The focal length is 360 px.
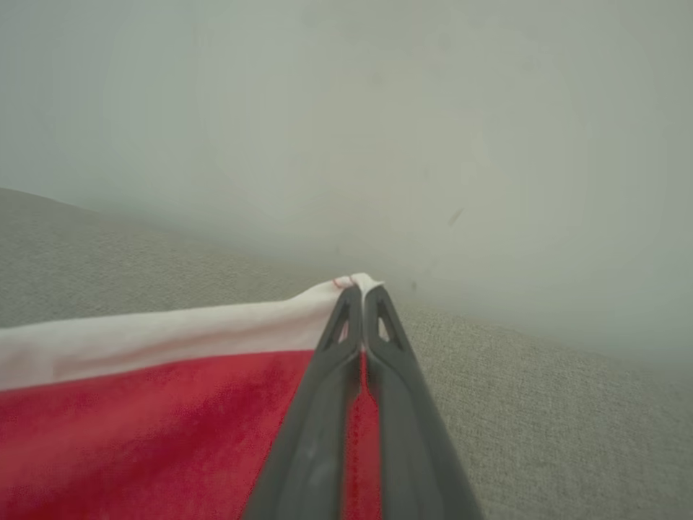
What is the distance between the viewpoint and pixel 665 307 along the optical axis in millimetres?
272

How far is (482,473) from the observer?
0.387 feet

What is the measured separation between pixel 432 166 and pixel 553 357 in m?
0.199

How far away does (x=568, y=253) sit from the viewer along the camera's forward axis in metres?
0.293

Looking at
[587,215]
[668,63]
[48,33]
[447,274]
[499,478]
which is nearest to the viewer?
[499,478]

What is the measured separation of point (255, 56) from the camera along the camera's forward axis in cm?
34.7

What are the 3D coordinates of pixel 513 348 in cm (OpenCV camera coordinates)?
(9.0, 4.8, 18.0)

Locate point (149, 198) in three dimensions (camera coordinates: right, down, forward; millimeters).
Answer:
(-266, -82, 505)

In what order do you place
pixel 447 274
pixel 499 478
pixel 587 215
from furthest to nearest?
pixel 447 274
pixel 587 215
pixel 499 478

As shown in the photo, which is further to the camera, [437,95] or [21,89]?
[21,89]

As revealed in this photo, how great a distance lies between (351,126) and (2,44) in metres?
0.520

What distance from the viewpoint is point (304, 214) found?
0.402 meters

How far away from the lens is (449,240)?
13.31 inches

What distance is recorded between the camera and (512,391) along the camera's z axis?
0.152 metres

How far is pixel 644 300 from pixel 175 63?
0.508 metres

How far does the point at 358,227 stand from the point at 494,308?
0.541 ft

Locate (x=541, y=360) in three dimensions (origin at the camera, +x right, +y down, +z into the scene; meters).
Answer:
(0.102, 0.052, 0.171)

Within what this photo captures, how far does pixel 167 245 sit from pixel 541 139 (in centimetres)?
29.8

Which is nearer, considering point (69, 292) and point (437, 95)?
point (69, 292)

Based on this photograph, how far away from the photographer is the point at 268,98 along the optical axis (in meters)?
0.359

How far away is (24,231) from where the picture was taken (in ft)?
0.962

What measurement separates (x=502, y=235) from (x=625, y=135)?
0.116 meters

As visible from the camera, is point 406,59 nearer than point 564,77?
No
